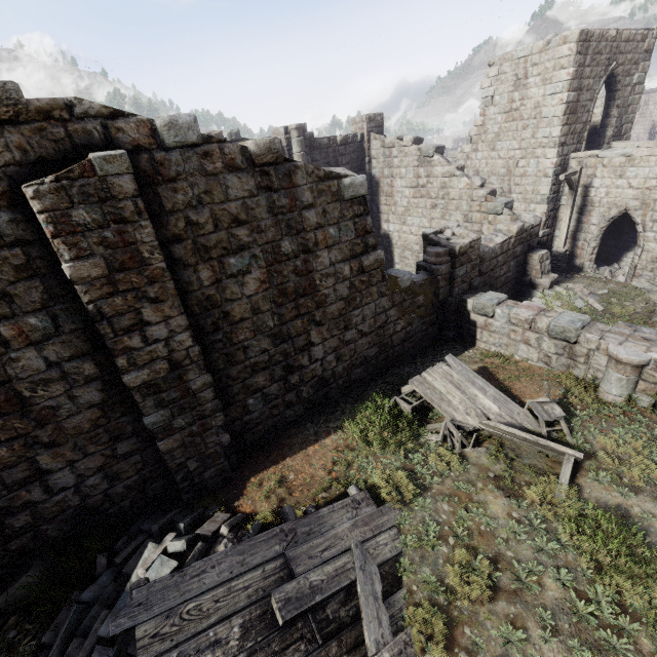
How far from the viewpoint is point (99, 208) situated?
4723 millimetres

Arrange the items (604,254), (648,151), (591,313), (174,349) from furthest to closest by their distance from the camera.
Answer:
(604,254) > (648,151) > (591,313) > (174,349)

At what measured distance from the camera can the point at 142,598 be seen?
13.5 ft

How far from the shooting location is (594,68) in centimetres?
1423

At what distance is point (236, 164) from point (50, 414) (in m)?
5.38

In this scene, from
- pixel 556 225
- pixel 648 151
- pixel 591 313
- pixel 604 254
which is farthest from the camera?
pixel 604 254

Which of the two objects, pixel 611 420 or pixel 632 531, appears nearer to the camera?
pixel 632 531

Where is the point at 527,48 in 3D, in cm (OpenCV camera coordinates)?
(895, -1261, 1480)

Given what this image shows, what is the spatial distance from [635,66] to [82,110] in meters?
22.7

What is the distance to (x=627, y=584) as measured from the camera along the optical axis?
4.66m

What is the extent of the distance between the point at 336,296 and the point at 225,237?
3.16 m

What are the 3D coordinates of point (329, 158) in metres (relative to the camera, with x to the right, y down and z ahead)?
(0.03, -8.93, 17.27)

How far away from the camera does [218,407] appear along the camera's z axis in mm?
6918

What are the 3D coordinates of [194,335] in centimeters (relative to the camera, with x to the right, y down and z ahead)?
(-267, 13, 655)

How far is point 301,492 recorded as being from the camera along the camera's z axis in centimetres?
707

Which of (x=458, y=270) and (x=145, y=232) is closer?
(x=145, y=232)

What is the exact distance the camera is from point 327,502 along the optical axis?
674 cm

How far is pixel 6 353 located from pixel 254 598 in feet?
16.7

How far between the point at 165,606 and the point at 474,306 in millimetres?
10248

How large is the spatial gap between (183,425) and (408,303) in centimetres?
702

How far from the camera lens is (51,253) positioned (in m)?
4.88

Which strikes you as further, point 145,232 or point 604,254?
point 604,254

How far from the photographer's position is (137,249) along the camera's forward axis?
516 cm
